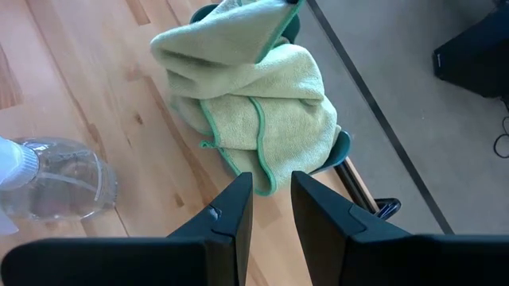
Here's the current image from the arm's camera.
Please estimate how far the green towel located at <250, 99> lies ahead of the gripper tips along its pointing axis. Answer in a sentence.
Counting only the direction the gripper points, the green towel located at <250, 99> is ahead of the jaw tips by 8.4 in.
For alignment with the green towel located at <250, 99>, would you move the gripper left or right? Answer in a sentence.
For alignment with the green towel located at <250, 99>, the direction of travel is left.
